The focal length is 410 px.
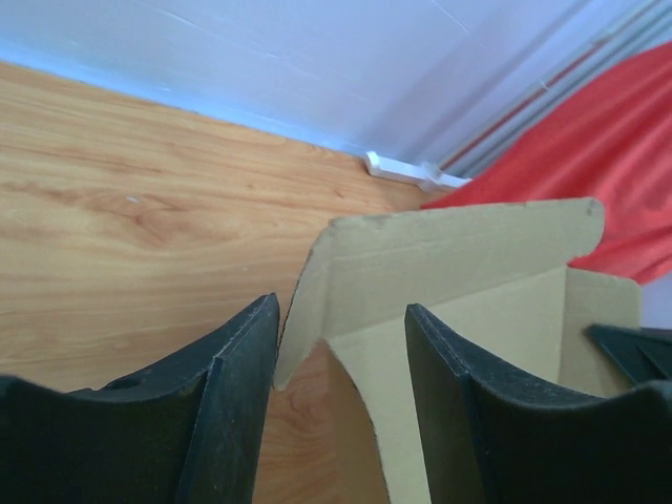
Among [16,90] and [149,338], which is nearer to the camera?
[149,338]

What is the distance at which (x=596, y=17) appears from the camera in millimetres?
641

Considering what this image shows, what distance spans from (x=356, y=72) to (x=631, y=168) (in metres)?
0.376

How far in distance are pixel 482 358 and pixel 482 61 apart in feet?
2.125

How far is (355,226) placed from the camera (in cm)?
17.9

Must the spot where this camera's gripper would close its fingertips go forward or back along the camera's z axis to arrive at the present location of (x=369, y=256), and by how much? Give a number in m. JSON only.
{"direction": "forward", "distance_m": 0.038}

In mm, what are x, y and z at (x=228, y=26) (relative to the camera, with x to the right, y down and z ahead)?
(-116, -232, 412)

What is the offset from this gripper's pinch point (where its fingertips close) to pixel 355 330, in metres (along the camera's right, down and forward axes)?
(0.007, 0.017, 0.048)

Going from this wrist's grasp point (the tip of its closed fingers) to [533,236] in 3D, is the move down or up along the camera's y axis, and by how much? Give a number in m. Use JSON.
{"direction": "up", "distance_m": 0.032}

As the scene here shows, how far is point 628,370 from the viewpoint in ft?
1.084

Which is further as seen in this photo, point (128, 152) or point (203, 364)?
point (128, 152)

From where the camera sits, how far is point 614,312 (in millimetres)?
337

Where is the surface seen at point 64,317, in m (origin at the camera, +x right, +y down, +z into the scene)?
(-0.183, 0.041, 0.267)

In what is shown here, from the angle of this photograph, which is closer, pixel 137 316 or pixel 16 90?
pixel 137 316

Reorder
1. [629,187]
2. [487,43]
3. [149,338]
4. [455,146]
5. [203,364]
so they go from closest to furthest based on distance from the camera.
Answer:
[203,364] < [149,338] < [629,187] < [487,43] < [455,146]

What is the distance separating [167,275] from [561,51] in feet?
2.356

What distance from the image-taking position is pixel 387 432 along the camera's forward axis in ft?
0.676

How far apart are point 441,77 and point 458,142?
0.531ft

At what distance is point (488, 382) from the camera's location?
7.5cm

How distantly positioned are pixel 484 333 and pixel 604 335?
136mm

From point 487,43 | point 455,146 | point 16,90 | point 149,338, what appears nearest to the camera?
point 149,338

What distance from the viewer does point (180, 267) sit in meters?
0.345

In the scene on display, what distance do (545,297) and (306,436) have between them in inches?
8.82

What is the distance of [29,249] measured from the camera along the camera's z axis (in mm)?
275

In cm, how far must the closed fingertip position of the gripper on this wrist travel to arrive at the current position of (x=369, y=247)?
4.5

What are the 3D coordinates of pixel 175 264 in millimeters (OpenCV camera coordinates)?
(-140, 7, 343)

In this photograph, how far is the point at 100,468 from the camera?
0.048 m
